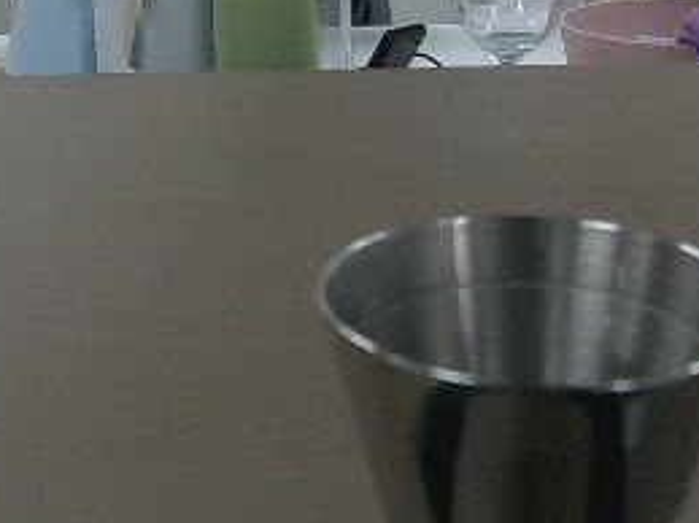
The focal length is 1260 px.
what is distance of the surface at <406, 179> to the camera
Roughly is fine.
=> 22 inches.
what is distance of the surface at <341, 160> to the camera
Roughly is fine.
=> 23 inches.
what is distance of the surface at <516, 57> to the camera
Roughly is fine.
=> 32 inches.
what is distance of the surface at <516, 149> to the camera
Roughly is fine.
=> 23 inches.
